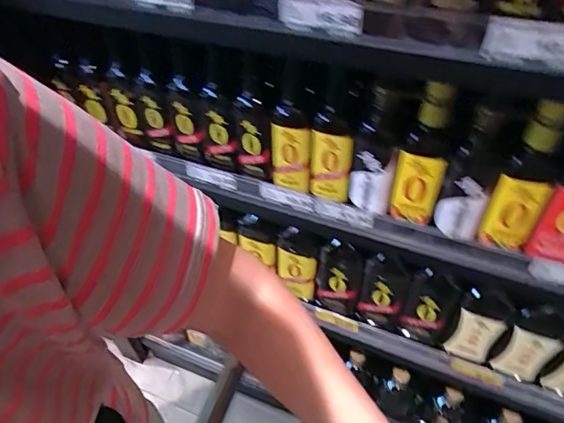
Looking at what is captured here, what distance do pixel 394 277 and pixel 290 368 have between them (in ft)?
1.38

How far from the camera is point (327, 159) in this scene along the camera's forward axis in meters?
0.64

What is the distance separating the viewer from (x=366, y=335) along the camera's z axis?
0.87 metres

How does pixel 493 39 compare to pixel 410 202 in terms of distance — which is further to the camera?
pixel 410 202

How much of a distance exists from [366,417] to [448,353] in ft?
1.67

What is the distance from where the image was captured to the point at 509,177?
1.752 ft

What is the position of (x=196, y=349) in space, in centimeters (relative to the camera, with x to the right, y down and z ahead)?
(-23.5, 37.8, 118.2)

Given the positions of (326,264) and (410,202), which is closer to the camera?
(410,202)

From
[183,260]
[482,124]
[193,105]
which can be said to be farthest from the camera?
[193,105]

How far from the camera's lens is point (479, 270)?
2.032ft

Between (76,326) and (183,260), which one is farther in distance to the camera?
(183,260)

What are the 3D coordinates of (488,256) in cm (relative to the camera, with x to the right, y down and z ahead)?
(28.8, 6.3, 60.3)

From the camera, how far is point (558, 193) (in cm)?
51.8

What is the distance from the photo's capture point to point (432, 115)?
0.53m

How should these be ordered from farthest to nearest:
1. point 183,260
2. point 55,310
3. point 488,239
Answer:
1. point 488,239
2. point 183,260
3. point 55,310

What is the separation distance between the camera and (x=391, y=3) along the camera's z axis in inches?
16.78

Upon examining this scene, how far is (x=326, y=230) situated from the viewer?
707mm

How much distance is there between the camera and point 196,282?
11.43 inches

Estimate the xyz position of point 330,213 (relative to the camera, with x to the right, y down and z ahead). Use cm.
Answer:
(7.7, 0.4, 67.3)

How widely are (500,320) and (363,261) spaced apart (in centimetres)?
23.4

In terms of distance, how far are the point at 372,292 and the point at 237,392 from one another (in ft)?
2.09

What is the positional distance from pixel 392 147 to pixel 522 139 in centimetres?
15.4

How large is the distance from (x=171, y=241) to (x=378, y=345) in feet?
2.29
